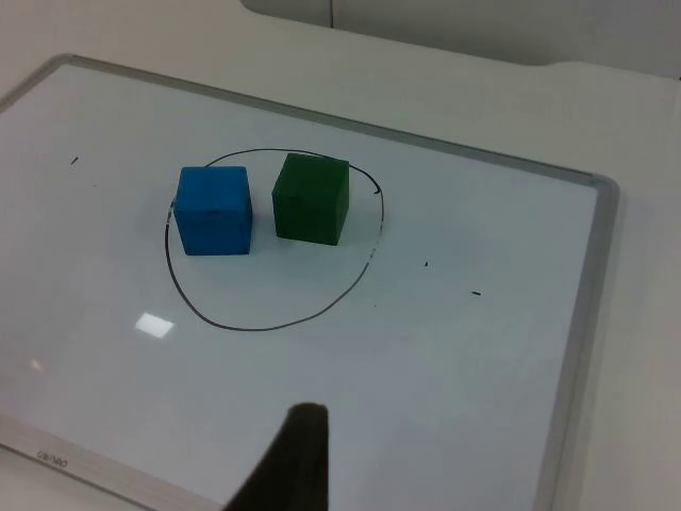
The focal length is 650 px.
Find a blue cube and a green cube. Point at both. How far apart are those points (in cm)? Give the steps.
Blue cube: at (214, 212), depth ≈ 46.5 cm
Green cube: at (311, 194), depth ≈ 47.4 cm
Gap across the image ≈ 7.0 cm
Depth gap = 47.4 - 46.5 = 0.9 cm
Distance = sqrt(gap across the image^2 + depth gap^2) = sqrt(7.0^2 + 0.9^2) = 7.1 cm
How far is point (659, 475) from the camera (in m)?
0.387
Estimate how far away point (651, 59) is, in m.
0.686
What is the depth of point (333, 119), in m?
0.622
